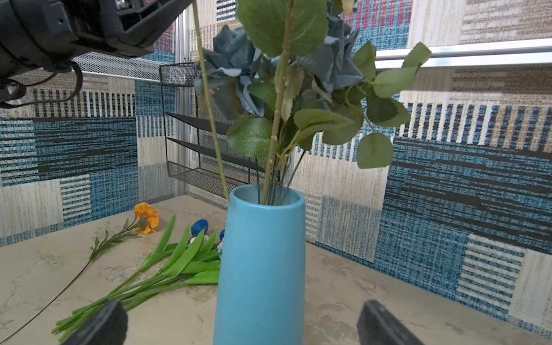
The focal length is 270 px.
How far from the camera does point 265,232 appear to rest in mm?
225

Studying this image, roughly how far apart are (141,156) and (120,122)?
4.62 inches

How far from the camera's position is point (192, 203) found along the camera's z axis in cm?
80.8

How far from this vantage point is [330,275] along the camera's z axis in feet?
1.747

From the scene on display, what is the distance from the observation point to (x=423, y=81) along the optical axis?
51.9cm

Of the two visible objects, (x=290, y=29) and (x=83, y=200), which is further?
(x=83, y=200)

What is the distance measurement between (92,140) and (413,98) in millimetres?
762

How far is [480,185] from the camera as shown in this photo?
501 millimetres

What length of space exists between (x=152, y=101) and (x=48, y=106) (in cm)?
27.7

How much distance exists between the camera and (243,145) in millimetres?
236

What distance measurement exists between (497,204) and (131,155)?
0.852 m

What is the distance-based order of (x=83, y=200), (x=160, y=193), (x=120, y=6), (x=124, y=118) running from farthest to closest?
(x=160, y=193)
(x=124, y=118)
(x=83, y=200)
(x=120, y=6)

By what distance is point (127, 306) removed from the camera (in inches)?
15.22

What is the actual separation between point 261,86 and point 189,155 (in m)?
0.712

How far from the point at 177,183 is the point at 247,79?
76.8 cm

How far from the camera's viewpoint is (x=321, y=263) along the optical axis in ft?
1.883

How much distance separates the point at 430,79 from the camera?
51.2 cm

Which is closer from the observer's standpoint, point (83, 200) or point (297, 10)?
point (297, 10)

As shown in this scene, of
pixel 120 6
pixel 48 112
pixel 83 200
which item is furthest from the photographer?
pixel 83 200

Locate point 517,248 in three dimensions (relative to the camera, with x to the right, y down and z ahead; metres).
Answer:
(0.383, 0.113, 0.487)

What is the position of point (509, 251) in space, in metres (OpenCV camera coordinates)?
(0.375, 0.120, 0.493)

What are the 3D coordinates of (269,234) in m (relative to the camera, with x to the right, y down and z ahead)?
(-0.007, 0.049, 0.226)

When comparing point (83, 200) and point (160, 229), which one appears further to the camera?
point (83, 200)
